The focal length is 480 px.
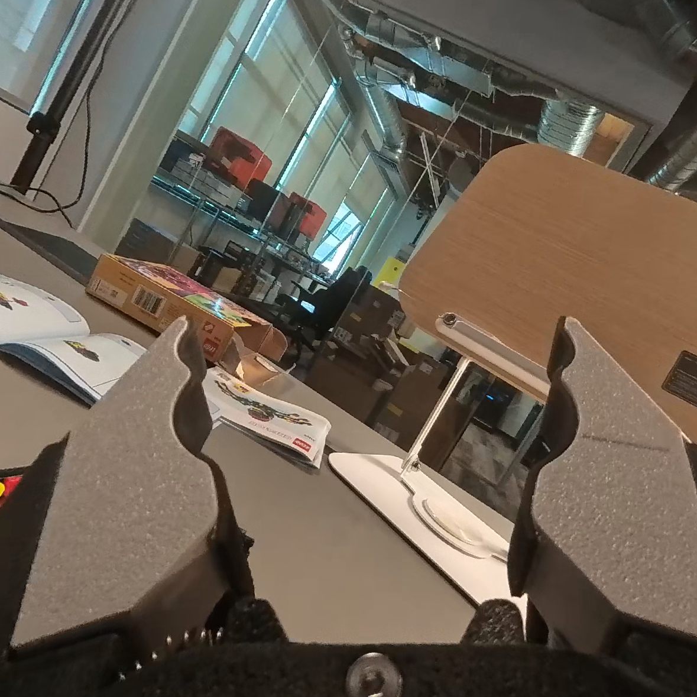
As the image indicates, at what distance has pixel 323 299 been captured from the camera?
14.153ft

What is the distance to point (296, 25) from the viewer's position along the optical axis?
4.664 m

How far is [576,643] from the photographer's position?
0.065m

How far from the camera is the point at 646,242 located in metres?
0.416

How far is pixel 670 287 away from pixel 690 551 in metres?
0.415

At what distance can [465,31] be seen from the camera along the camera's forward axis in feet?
9.013

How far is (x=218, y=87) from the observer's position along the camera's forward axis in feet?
14.090

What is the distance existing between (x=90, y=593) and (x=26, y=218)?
0.738 metres

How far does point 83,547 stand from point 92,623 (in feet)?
0.042

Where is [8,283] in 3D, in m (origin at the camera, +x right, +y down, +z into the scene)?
(-0.256, -0.049, 0.383)

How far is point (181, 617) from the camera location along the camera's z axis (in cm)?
6.8

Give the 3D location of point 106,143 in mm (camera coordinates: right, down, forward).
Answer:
(-1546, -1327, 3225)

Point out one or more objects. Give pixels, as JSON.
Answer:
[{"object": "orange lego box", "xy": [179, 308]}, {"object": "light stand", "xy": [81, 51]}]

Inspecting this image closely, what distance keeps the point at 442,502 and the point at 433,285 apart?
0.214 meters

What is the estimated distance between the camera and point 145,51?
3.152 m
